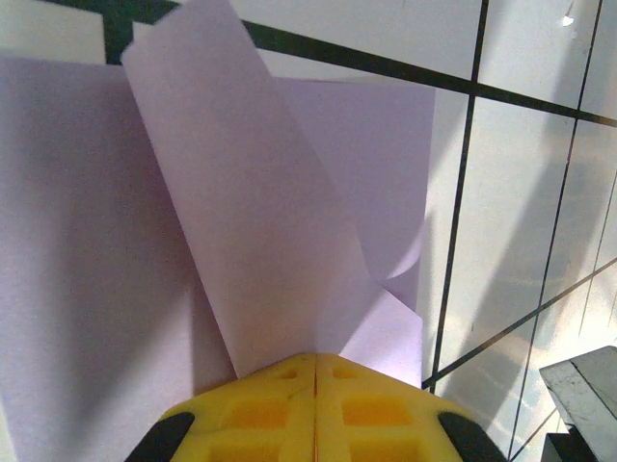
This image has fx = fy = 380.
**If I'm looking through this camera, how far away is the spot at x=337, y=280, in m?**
Its depth is about 0.086 m.

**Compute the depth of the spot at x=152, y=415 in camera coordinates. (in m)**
It's about 0.069 m away.

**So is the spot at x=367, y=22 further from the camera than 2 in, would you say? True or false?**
True

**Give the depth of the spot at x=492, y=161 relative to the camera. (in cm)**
Looks like 13.2 cm.

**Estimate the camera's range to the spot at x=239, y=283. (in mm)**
Depth: 69 mm.

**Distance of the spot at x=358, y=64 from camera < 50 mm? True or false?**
False

